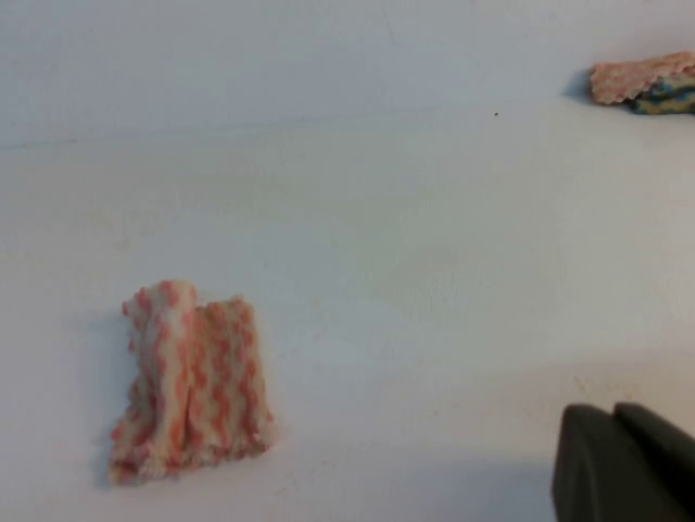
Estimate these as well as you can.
Quick one: depth of point (543,163)?
~539 mm

Quick one: depth of point (176,286)?
~357 mm

Quick one: depth of point (35,288)?
~394 mm

